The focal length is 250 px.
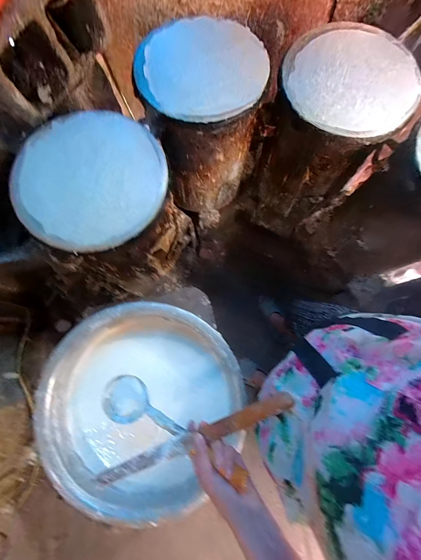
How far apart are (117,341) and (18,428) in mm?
992

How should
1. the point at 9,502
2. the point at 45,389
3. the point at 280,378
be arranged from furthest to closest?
the point at 9,502 > the point at 45,389 > the point at 280,378

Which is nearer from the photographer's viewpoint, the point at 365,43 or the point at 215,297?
the point at 365,43

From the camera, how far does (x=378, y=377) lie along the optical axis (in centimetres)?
28.4

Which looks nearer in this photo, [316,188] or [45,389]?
[45,389]

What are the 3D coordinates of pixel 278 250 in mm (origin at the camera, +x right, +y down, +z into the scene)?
(377, -167, 1417)

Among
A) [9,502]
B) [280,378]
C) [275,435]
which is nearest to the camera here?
[275,435]

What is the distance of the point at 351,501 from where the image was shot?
20.7 cm

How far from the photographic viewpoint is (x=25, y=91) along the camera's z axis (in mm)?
706

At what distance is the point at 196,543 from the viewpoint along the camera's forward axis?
1.164m

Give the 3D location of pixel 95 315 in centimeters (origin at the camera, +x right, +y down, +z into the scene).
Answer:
(-30.0, 9.2, 65.9)

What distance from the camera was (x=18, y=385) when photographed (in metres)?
1.203

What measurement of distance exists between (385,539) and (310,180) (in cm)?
95.1

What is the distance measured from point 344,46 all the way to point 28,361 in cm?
176.2

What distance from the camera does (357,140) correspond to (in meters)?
0.715

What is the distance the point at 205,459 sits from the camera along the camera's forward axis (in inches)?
15.15

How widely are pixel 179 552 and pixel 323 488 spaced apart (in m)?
1.458

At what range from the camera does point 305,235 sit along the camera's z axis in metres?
1.338

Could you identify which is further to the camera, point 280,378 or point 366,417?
point 280,378

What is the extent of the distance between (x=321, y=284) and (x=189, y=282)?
702 mm

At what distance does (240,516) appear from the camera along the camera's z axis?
345 millimetres

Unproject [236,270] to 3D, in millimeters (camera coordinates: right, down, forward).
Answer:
(151, -53, 1466)

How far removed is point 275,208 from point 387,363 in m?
0.982
